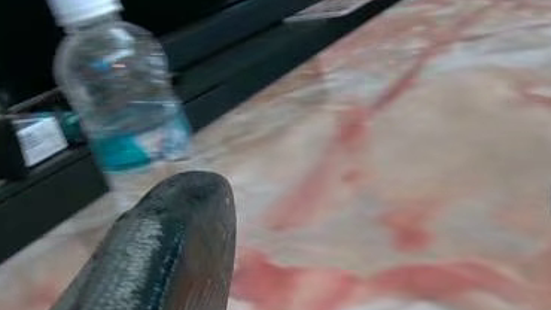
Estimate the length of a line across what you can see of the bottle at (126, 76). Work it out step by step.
True size ≈ 5.5 cm
Opposite edges: (71, 104), (166, 57)
Size in pixels = sqrt((166 - 71)^2 + (104 - 57)^2) = 106 px
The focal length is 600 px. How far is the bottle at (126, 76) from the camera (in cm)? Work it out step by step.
Distance from the camera = focal length * true size / size in pixels = 600 * 5.5 / 106 = 31.1 cm
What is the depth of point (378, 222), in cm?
30.2
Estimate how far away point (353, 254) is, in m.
0.283
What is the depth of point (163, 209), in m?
0.074
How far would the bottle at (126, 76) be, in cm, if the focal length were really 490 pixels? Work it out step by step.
Distance from the camera = focal length * true size / size in pixels = 490 * 5.5 / 106 = 25.4 cm
